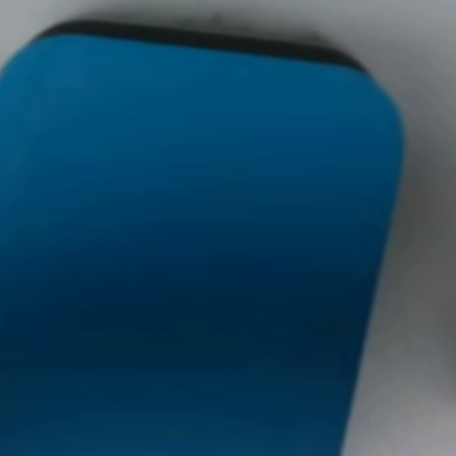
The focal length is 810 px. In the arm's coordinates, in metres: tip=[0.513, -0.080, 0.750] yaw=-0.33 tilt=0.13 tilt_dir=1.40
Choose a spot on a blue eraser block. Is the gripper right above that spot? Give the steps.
Blue eraser block: pixel (179, 242)
Going straight down, the gripper lands at: (186, 339)
Offset right in the picture ≈ -0.001 m
Offset up in the picture ≈ 0.015 m
Picture right, in the arm's axes = (cos(yaw), sin(yaw)) = (cos(-0.33), sin(-0.33)) = (0.946, -0.324)
Picture up, in the arm's axes = (-sin(yaw), cos(yaw)) = (0.324, 0.946)
Move = offset right × picture right + offset up × picture up = -0.001 × (0.946, -0.324) + 0.015 × (0.324, 0.946) = (0.004, 0.015) m
Target = tip + move = (0.513, -0.080) + (0.004, 0.015) = (0.517, -0.065) m
Distance to move = √(0.004² + 0.015²) = 0.016 m
Lined up (within 0.02 m)? 0.016 < 0.02, so yes
